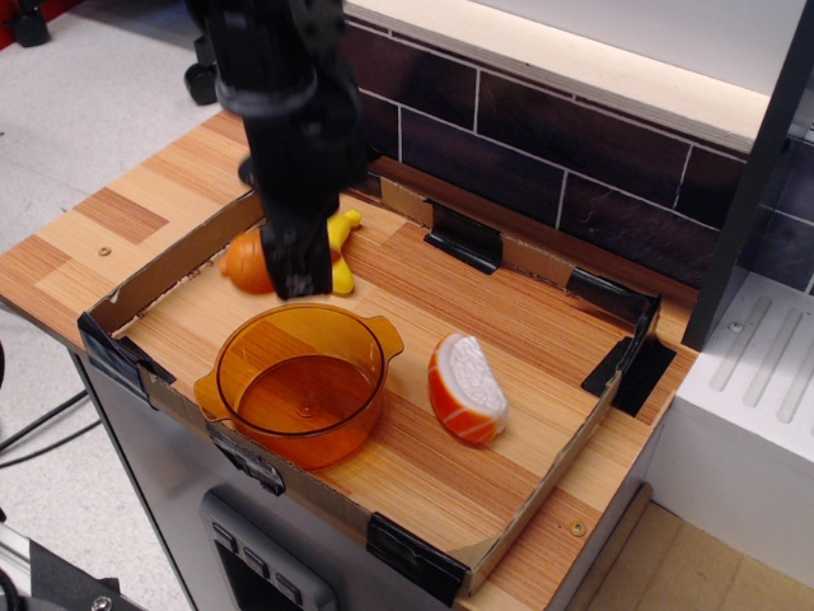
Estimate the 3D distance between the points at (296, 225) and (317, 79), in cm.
5.8
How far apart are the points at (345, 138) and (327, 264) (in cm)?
5.7
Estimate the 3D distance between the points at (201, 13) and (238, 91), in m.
0.03
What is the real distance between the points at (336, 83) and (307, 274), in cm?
7.7
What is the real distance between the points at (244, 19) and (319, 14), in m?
0.03
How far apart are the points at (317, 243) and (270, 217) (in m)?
0.02
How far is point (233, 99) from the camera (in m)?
0.30
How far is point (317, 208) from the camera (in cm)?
32.1
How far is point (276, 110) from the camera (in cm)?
29.1
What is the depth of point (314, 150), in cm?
31.4
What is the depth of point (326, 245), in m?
0.33
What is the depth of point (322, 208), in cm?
32.1
